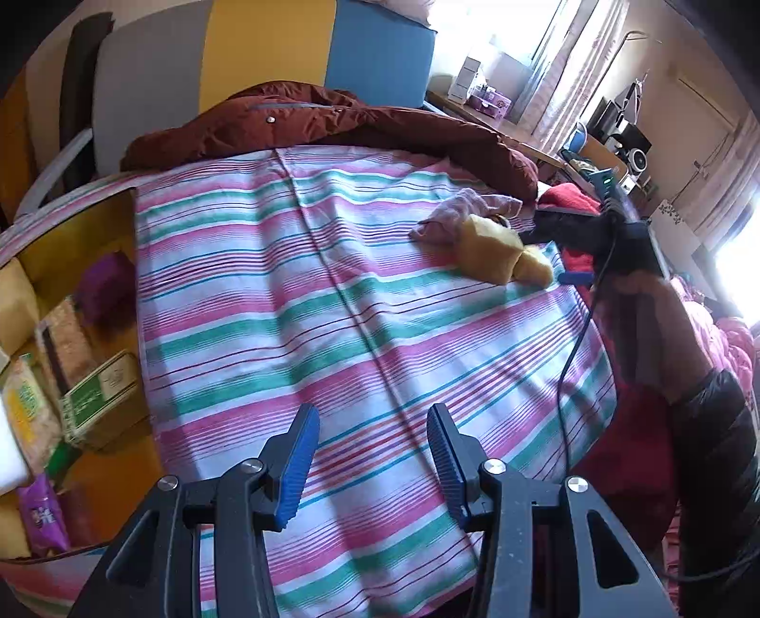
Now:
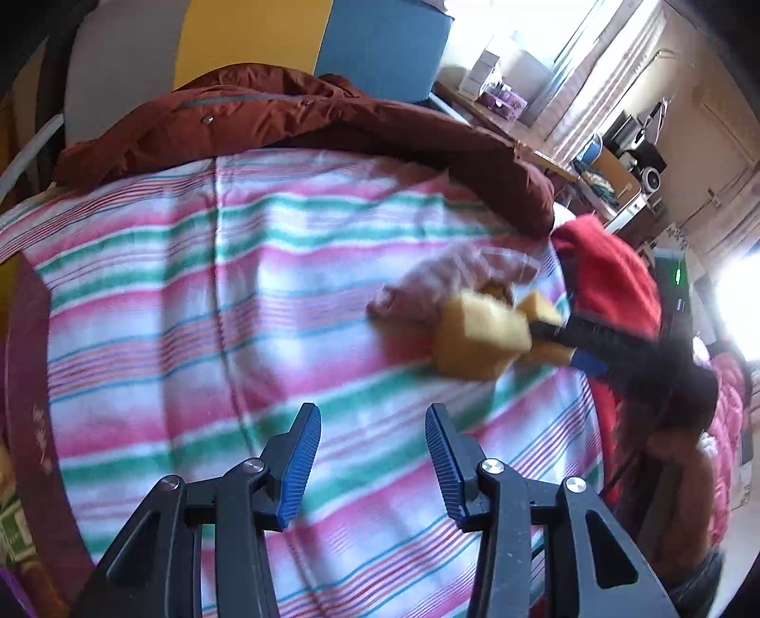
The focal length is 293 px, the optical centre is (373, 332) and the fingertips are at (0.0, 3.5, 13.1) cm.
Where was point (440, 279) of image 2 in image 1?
[455, 210]
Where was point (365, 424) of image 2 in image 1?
[421, 296]
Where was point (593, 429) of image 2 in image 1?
[594, 331]
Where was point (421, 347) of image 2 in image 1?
[449, 259]
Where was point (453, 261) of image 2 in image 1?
[462, 199]
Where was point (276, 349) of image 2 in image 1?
[357, 246]
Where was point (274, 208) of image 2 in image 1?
[333, 177]
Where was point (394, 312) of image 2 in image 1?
[427, 237]
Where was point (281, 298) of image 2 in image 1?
[352, 224]
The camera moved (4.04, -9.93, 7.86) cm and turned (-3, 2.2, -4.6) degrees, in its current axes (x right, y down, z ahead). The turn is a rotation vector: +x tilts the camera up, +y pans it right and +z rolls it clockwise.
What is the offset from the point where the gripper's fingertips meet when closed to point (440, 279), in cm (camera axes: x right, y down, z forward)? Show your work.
Same point in image 1: (455, 210)
Lens distortion: too large to triangulate
Depth by eye: about 19.4 cm
Right of the camera: about 4.6 cm
Down from the camera: about -3.6 cm
Offset = (right, down, depth) - fingertips = (4.6, -3.6, 19.4) - (0.0, 3.5, 13.1) = (4.6, -7.1, 6.3) cm
Is that point where the fingertips would close? no
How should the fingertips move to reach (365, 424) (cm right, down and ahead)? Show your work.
Same point in image 1: (421, 296)
Lens distortion: small
Corrected for the turn = (421, 296) rotated by (3, -2.2, 4.6) degrees = (413, 284)
Disparity in y = 284 - 424 = -140 px
Pixels from centre = 284 - 332 = -48 px
Depth = (focal length * move down - pixels from centre * move ahead) / disparity = (293 * (-9.93) - (-48) * 7.86) / (-140) = (-2909.49 - (-377.28)) / (-140) = -2532.21 / (-140) = 18.1 cm
Right of the camera: about -0.5 cm
Down from the camera: about 5.9 cm
Offset = (right, down, depth) - fingertips = (-0.5, 5.9, 18.1) - (0.0, 3.5, 13.1) = (-0.5, 2.4, 5.0) cm
Is that point where the fingertips would close? no
